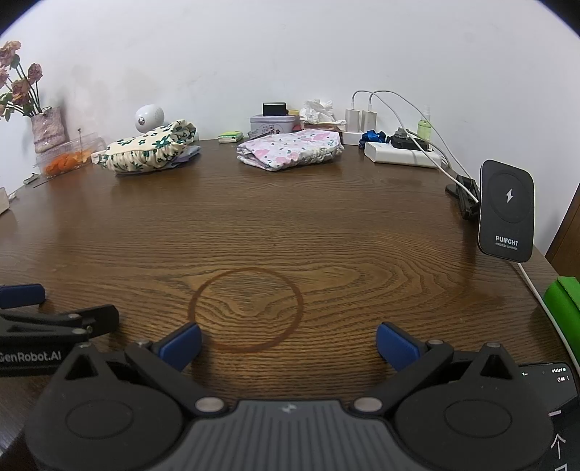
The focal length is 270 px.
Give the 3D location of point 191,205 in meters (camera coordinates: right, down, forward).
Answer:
(-0.120, -0.067, 0.313)

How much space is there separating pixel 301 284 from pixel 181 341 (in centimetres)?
10.7

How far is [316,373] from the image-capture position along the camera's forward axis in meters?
0.139

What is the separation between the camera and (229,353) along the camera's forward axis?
5.87 inches

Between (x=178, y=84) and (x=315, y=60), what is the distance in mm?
379

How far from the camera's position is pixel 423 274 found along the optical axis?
205 millimetres

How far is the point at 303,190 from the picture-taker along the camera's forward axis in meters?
0.344

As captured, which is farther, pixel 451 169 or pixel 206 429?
pixel 451 169

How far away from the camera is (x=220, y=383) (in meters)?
0.133

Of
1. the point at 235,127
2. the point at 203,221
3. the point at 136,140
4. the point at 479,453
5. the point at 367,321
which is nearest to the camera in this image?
the point at 479,453

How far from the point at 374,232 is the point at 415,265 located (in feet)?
0.193

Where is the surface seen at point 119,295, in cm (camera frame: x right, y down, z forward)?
(-13.6, 2.8, 18.5)

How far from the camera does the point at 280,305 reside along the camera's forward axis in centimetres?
18.2

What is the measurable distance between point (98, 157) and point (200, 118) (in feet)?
1.072

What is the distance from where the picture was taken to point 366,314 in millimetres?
173

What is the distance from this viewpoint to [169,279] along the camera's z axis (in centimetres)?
20.2

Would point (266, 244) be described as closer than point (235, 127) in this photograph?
Yes

